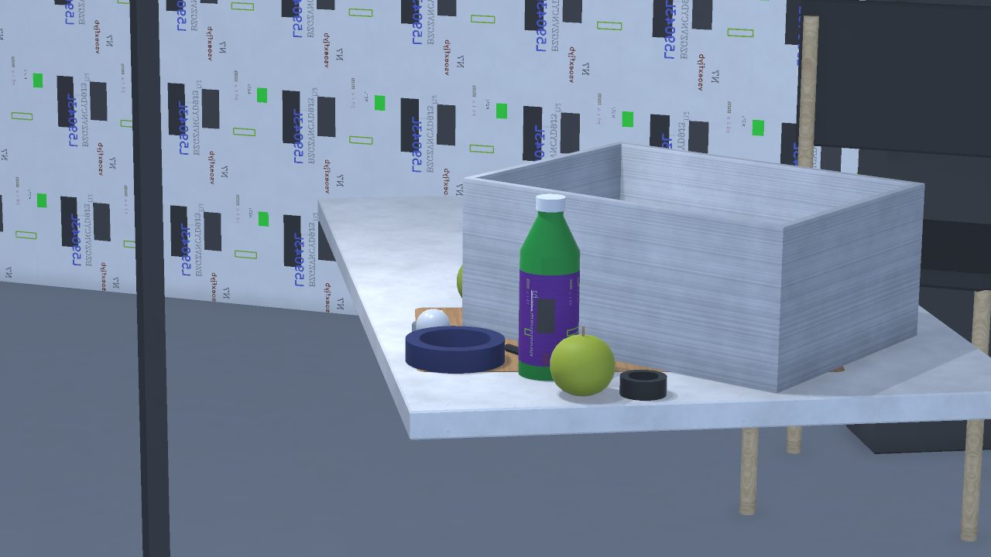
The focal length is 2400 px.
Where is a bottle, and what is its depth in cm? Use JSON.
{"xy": [546, 288], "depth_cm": 241.2}
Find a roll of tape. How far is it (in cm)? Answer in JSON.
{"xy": [454, 350], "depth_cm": 245.6}
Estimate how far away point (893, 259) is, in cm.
256.0
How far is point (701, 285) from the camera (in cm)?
243.2
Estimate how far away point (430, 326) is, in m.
2.556
